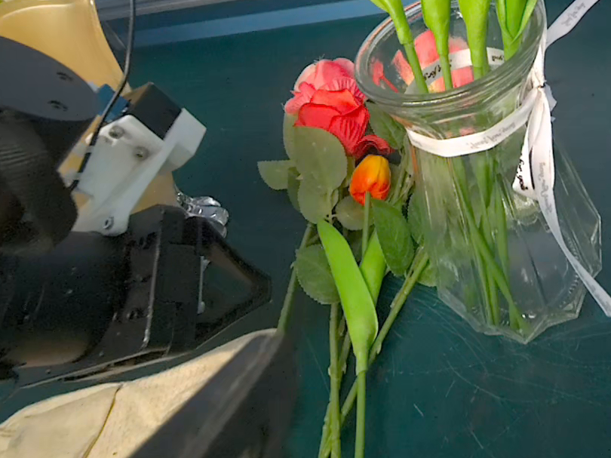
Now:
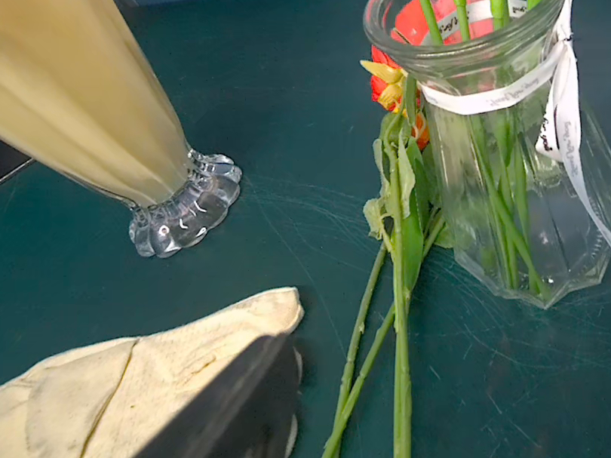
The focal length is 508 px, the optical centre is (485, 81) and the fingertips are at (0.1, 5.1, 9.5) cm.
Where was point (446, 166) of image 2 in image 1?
[429, 206]
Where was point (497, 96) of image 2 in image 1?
[477, 140]
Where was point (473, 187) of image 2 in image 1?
[455, 226]
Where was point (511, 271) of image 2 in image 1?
[492, 307]
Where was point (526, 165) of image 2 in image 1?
[505, 204]
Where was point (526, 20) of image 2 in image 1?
[502, 70]
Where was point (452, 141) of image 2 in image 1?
[435, 182]
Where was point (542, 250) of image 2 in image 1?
[523, 287]
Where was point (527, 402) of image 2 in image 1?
[508, 436]
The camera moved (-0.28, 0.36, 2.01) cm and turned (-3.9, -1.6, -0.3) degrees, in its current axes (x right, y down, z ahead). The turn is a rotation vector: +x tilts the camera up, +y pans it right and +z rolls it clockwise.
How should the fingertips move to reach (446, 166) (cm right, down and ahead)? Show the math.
Match in image 1: (429, 206)
Lens distortion: small
Corrected for the turn = (429, 206) rotated by (3.9, 1.6, 0.3) degrees = (443, 169)
Parallax in x = 443 - 446 = -3 px, too small to triangulate
Depth ≈ 26.5 cm
Right of the camera ≈ -2.1 cm
Down from the camera ≈ 4.1 cm
Offset = (right, down, depth) - fingertips = (-2.1, 4.1, 26.5) - (0.1, 5.1, 9.5) = (-2.2, -1.0, 17.0) cm
Between the fingers? no
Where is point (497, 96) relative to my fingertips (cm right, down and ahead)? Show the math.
Match in image 1: (477, 140)
Lens distortion: small
Corrected for the turn = (477, 140) rotated by (3.9, 1.6, 0.3) degrees = (491, 105)
Parallax in y = 105 - 96 = 9 px, too small to triangulate
Depth ≈ 21.9 cm
Right of the camera = (x - centre x) * depth / focal length = (497 - 485) * 21.9 / 508 = 0.5 cm
Down from the camera = (y - centre y) * depth / focal length = (96 - 81) * 21.9 / 508 = 0.6 cm
Offset = (right, down, depth) - fingertips = (0.5, 0.6, 21.9) - (0.1, 5.1, 9.5) = (0.4, -4.5, 12.4) cm
Between the fingers? no
